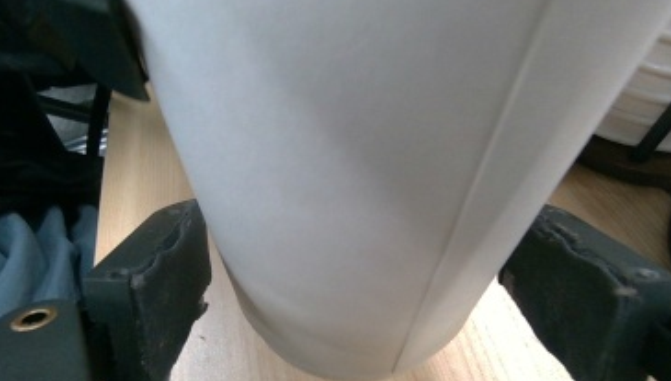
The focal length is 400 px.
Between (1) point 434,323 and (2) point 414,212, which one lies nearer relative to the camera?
(2) point 414,212

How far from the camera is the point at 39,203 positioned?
26.2cm

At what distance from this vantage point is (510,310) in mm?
173

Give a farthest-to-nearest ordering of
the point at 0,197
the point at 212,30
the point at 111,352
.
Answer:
the point at 0,197 > the point at 111,352 > the point at 212,30

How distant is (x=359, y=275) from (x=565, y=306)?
0.04 metres

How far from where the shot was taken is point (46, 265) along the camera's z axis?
0.22 metres

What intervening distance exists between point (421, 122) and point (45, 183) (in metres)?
0.30

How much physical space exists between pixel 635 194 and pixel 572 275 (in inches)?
6.06

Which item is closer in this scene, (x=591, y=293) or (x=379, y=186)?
(x=379, y=186)

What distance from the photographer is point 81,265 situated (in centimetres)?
23.7

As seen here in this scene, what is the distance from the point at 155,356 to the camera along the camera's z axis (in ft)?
0.22

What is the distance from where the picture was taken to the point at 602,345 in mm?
68

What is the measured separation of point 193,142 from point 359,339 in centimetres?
4.5

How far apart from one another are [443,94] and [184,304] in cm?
6.4

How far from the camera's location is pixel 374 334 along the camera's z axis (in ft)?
0.23

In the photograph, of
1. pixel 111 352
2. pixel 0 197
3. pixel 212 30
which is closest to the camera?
pixel 212 30

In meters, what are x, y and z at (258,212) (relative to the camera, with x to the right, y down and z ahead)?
(-0.011, 0.003, 0.056)

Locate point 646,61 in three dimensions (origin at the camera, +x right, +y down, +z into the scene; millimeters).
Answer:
(121, -50, 160)

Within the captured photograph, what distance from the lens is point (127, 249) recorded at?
0.07 m

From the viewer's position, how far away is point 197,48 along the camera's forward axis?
4.2 centimetres

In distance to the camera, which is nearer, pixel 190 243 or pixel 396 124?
pixel 396 124

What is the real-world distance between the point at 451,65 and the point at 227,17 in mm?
22

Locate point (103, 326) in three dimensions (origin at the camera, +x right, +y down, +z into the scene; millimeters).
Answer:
(-37, 22, 61)
